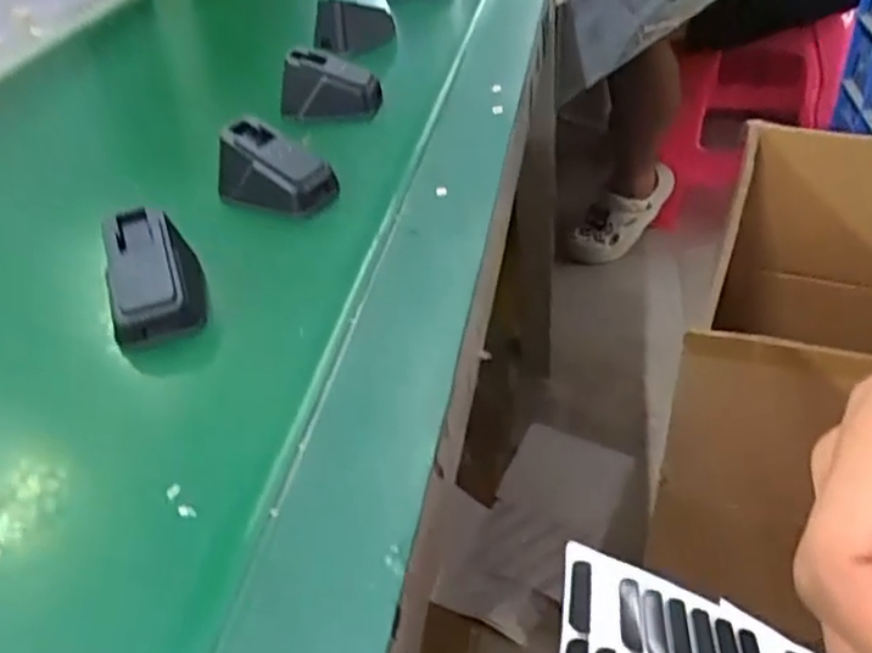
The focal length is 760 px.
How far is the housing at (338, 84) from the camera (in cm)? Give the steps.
Opposite edges: (281, 89), (382, 89)
Actual size ≈ 7.2 cm
Size in pixels = 382 − 281 = 101 px
Distance from the camera = focal length × actual size ÷ size in pixels = 760 × 7.2 ÷ 101 = 54.2 cm
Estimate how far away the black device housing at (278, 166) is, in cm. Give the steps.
Opposite edges: (218, 181), (338, 181)
Actual size ≈ 7.1 cm
Size in pixels = 338 − 218 = 120 px
Distance from the camera = focal length × actual size ÷ size in pixels = 760 × 7.1 ÷ 120 = 45.0 cm
